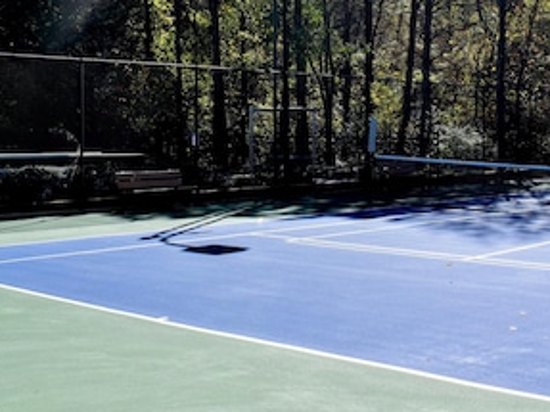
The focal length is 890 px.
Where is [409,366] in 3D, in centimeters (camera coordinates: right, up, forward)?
(94, -113, 638)

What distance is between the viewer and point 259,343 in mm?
7058

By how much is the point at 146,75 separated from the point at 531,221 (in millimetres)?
13291

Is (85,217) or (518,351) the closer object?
(518,351)

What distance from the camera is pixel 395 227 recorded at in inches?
619

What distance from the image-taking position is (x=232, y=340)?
719cm

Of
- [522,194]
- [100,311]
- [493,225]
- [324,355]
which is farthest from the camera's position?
[522,194]

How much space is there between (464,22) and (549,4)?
528 cm

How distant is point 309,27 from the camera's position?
28627 mm

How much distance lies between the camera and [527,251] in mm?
12501

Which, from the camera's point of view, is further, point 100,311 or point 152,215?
point 152,215

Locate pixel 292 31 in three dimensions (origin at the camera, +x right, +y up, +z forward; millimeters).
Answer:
(547, 5513, 27928)

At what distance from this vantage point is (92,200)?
18.7 metres

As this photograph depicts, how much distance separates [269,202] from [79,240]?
777 centimetres

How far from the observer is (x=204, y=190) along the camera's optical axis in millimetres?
21523

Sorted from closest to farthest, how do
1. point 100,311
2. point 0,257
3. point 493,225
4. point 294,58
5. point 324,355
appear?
point 324,355 → point 100,311 → point 0,257 → point 493,225 → point 294,58

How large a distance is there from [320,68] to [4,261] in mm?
21491

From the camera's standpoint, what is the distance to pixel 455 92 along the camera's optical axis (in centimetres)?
3180

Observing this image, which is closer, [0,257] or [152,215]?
[0,257]

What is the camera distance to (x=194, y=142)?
21125 mm

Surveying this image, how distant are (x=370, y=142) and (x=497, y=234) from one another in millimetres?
9997

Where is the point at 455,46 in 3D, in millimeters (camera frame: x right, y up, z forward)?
(8587, 7578, 42115)

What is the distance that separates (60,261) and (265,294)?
11.9ft
